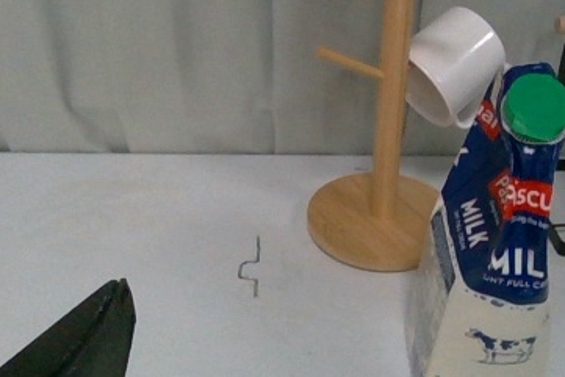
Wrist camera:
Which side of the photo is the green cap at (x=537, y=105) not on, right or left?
left
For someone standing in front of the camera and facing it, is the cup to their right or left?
left
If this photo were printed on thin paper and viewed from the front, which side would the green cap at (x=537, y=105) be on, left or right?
right
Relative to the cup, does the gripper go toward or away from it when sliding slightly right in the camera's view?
toward
